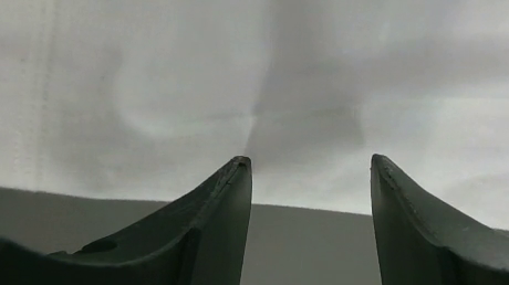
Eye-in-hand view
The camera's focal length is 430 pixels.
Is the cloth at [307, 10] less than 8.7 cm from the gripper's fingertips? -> yes
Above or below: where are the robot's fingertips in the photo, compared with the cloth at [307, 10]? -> below
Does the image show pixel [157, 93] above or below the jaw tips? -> above
